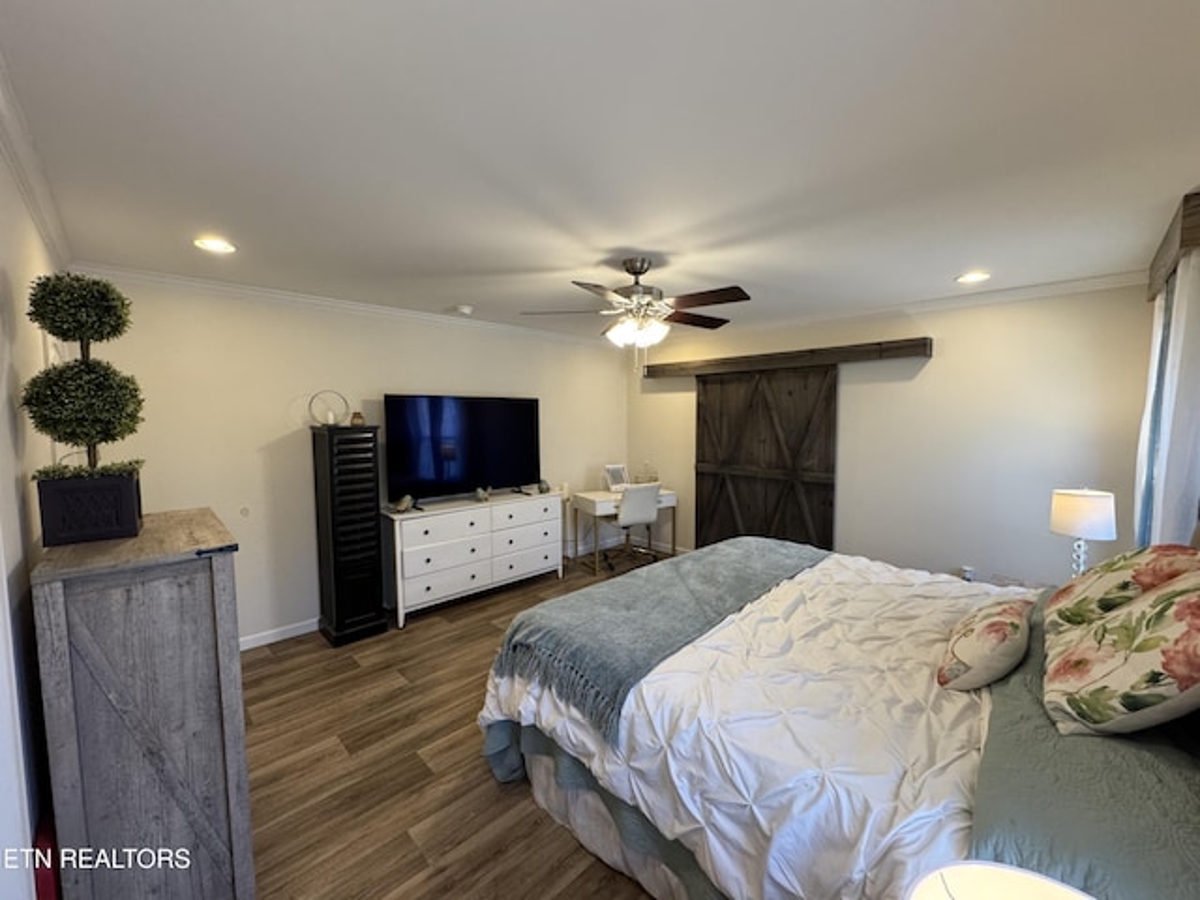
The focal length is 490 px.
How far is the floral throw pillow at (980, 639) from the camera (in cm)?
153.7
